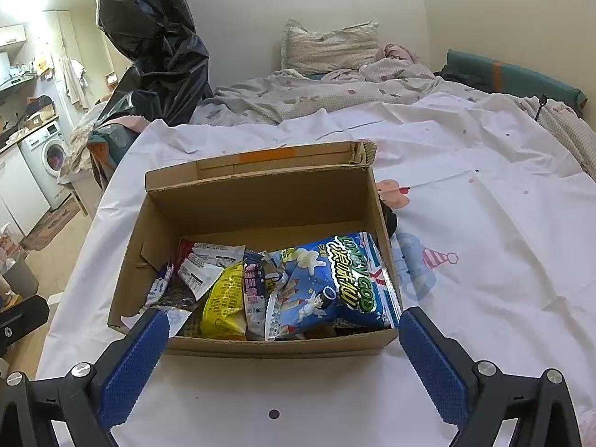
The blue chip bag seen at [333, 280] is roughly 10.3 centimetres across.
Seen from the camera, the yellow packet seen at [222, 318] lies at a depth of 24.4 centimetres.
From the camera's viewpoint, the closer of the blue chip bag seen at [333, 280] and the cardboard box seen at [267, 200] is the blue chip bag.
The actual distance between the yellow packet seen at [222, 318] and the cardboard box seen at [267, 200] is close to 16.1 centimetres.
